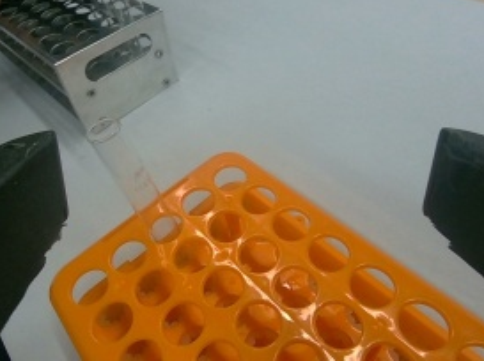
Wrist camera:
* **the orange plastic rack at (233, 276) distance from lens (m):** 0.174
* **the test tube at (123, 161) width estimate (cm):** 1.2
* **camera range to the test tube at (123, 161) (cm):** 15.7
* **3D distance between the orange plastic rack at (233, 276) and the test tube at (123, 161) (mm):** 72
